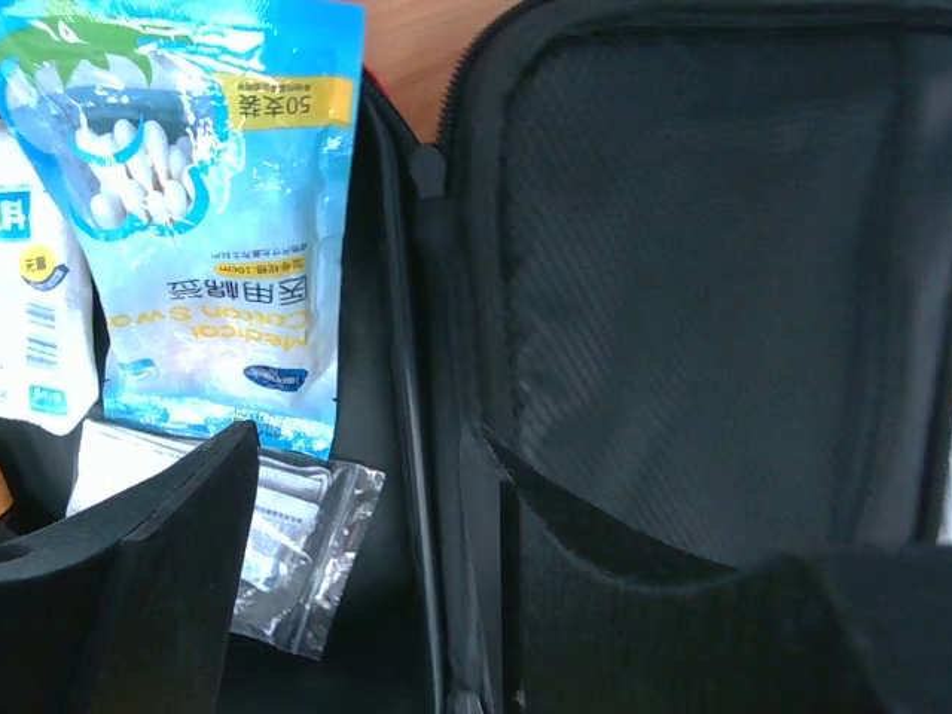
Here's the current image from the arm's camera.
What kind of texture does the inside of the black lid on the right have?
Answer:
It has a fine woven, mesh-like texture.
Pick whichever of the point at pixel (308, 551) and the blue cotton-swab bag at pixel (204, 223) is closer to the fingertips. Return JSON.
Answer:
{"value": "blue cotton-swab bag"}
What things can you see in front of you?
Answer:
I can see a blue packet of cotton swabs, a white packet, a clear zip bag, and an open black zippered case on a wooden surface.
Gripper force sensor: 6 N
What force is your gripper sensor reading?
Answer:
It reads 6 N.
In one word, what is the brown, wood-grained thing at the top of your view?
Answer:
Surface
